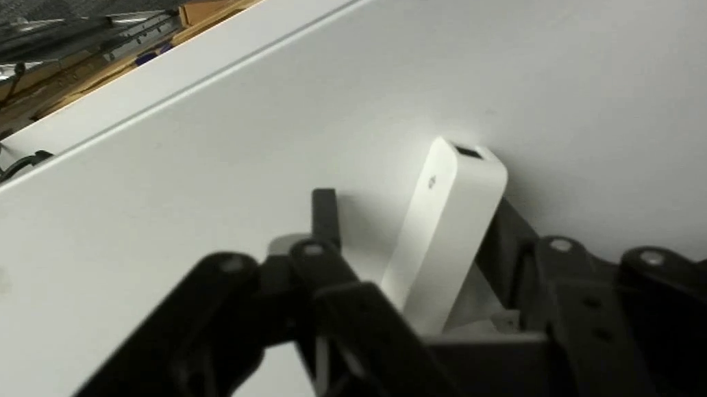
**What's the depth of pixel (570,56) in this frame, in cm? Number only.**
15.3

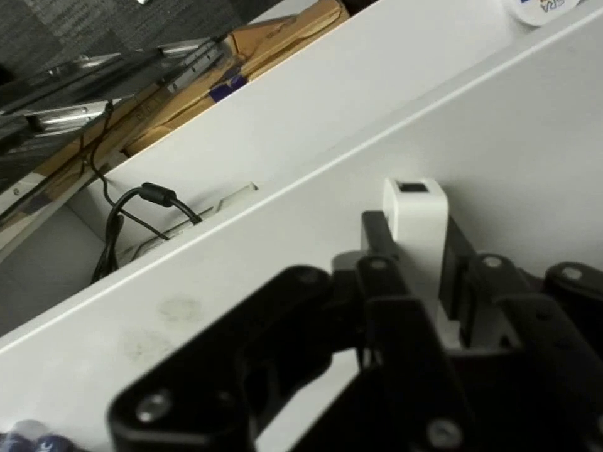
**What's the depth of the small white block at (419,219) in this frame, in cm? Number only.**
14.6

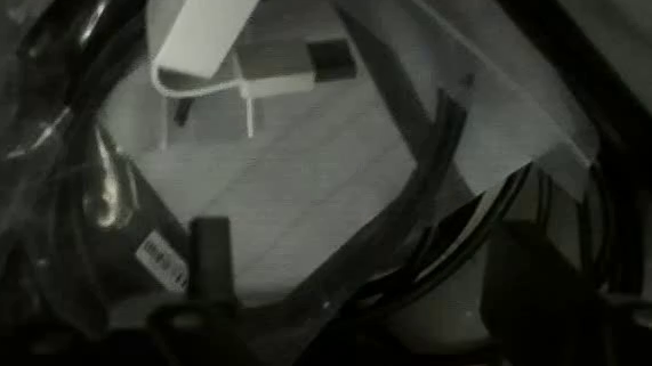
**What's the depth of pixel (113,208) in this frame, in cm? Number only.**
22.4

